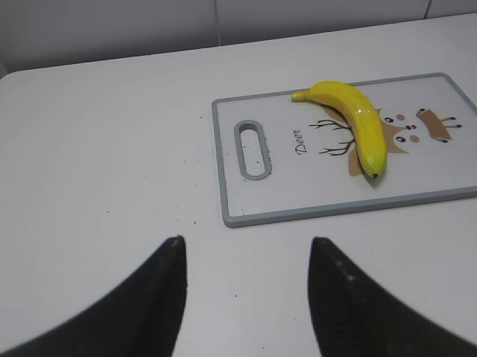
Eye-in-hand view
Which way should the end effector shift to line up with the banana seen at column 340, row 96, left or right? Right
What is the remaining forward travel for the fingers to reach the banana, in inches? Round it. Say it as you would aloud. Sixteen inches
